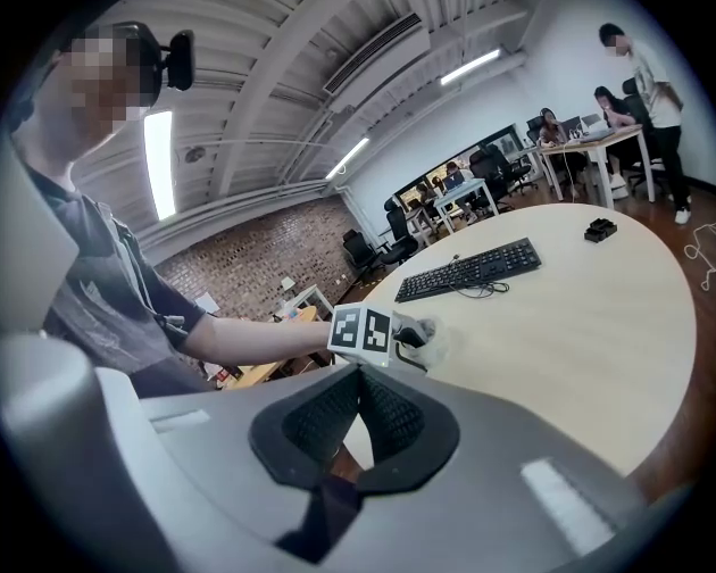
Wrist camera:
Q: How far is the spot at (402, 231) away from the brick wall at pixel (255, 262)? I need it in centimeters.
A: 231.7cm
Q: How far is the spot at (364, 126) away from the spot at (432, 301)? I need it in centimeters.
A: 407.1cm
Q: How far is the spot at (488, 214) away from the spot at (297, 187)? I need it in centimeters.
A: 367.9cm
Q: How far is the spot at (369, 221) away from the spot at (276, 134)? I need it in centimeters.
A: 323.5cm
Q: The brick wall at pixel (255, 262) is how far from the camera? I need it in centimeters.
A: 247.5cm
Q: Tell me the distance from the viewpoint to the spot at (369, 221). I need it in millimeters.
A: 4657mm
